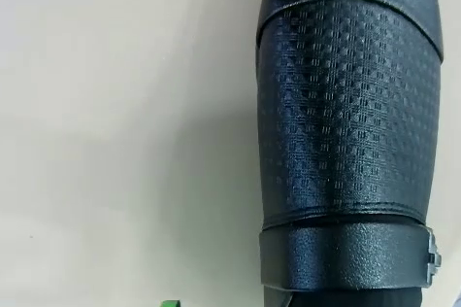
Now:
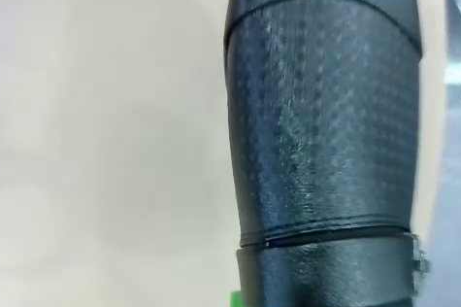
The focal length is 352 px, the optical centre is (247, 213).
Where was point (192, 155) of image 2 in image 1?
[191, 300]
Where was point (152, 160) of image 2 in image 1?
[142, 300]
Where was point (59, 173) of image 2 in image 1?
[27, 293]
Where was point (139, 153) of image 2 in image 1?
[124, 291]
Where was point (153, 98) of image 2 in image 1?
[142, 242]
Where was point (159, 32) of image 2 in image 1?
[150, 162]
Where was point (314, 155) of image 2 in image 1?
moved
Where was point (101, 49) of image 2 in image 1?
[64, 172]
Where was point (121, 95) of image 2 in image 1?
[98, 233]
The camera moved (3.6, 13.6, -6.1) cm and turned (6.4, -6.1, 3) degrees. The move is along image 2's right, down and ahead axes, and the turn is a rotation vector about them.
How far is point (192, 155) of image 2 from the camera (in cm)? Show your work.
Match in image 1: (191, 300)
Lens distortion: small
Without the rotation = (191, 300) rotated by (-6.4, 6.1, -3) degrees = (233, 344)
Disparity in y = 344 - 155 = 189 px
Pixels from centre = 344 - 213 = 131 px
Depth = (focal length × move down - pixels from centre × move ahead) / disparity = (352 × 13.6 - 131 × (-6.1)) / 189 = (4787.2 - (-799.1)) / 189 = 5586.3 / 189 = 29.6 cm
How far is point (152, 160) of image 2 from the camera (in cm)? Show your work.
Match in image 1: (142, 300)
Lens distortion: too large to triangulate
Depth ≈ 29.4 cm
